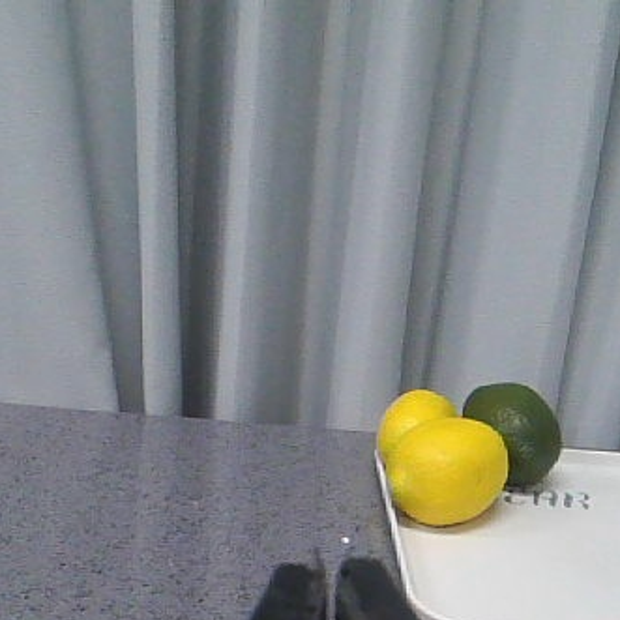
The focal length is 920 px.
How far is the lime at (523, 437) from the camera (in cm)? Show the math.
True span ≈ 7.2 cm
Endpoints: (489, 384), (546, 472)
Span in pixels = √((546 − 489)² + (472 − 384)²) = 105 px
Depth = focal length × true span ÷ span in pixels = 920 × 7.2 ÷ 105 = 63.1 cm
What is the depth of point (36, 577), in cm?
46.9
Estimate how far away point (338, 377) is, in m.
0.743
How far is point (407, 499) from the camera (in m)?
0.543
